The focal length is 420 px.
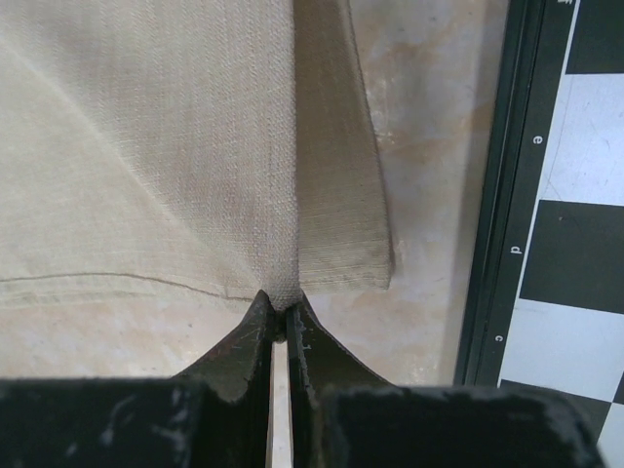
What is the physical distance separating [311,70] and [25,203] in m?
0.186

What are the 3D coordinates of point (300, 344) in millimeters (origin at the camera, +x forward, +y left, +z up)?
(92, 3, -24)

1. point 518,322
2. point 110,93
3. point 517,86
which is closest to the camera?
point 517,86

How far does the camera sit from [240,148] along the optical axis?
0.489 feet

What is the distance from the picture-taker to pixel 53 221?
0.750 ft

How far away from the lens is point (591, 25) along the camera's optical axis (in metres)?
0.110

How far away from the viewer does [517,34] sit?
119mm

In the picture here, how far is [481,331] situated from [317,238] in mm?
73

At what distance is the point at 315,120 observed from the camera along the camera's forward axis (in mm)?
160

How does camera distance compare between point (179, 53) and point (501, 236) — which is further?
point (179, 53)

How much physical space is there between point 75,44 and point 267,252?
127 mm

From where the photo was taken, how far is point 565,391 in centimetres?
15.3

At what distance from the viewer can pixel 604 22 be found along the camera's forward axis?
109mm

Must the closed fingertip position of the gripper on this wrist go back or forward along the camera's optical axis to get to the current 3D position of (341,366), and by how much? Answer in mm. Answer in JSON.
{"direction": "back", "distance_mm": 67}

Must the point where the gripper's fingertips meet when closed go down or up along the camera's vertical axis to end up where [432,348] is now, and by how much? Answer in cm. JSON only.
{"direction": "down", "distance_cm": 2.9}

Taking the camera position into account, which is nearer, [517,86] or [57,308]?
[517,86]

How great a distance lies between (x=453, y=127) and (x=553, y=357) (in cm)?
8.8

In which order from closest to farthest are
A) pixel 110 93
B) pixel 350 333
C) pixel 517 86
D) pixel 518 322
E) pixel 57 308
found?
pixel 517 86
pixel 518 322
pixel 110 93
pixel 350 333
pixel 57 308

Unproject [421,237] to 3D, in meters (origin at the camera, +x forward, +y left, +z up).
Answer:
(0.170, -0.043, -0.001)

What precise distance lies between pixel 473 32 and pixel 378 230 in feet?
0.253

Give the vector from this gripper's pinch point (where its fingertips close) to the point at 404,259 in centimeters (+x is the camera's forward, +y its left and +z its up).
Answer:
(2.8, -4.8, 1.1)

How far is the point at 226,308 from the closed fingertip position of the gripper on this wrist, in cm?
8.0

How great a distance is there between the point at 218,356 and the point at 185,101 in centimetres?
11.5

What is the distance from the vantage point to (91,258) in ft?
0.748

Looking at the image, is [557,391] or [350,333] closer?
[557,391]

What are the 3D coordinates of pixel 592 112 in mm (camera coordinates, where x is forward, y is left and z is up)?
(117, -77, 33)

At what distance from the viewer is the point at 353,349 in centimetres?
20.4
